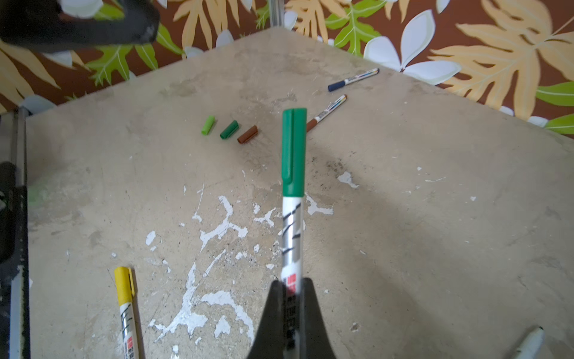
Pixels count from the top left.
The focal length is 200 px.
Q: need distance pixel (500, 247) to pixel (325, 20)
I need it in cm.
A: I'd say 64.5cm.
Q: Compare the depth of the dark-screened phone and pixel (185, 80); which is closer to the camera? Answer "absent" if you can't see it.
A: absent
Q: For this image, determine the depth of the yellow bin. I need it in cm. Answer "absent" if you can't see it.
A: absent
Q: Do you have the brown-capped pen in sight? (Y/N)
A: Y.
